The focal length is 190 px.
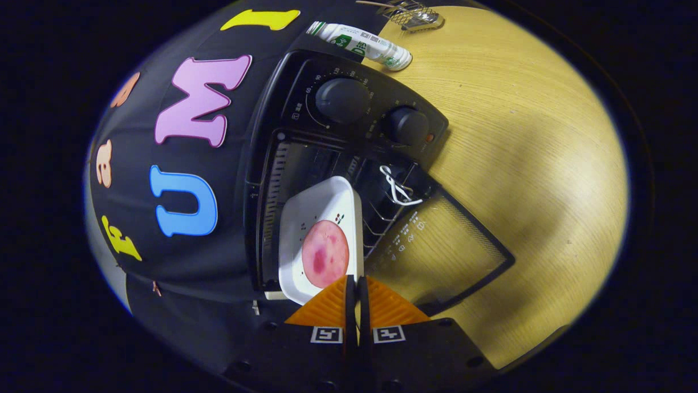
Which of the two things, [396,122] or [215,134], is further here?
[215,134]

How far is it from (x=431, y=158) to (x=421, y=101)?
8.6cm

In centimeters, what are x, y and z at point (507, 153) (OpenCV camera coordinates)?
(15.6, -5.1, 13.1)

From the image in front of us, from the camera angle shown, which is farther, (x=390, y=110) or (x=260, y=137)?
(x=390, y=110)

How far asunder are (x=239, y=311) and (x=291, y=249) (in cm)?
91.0

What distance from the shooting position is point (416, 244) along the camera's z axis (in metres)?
0.229

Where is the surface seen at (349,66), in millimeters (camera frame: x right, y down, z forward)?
(-1, -104, 100)

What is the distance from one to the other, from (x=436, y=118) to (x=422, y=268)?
0.207 metres

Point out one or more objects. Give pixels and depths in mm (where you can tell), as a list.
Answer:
- wooden table (531,148)
- white tray (308,222)
- small wire basket (414,14)
- white tube (360,44)
- black toaster oven (285,102): 102 mm

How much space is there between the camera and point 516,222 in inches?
4.71

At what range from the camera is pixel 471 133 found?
0.168 m

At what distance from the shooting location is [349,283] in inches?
4.79

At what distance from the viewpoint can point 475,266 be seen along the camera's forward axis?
150mm

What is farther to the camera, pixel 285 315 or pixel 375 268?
pixel 285 315

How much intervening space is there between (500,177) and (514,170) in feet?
0.058

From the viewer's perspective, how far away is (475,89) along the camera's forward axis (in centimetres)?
15.2

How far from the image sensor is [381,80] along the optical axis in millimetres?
115

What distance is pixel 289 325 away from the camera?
6.4 cm
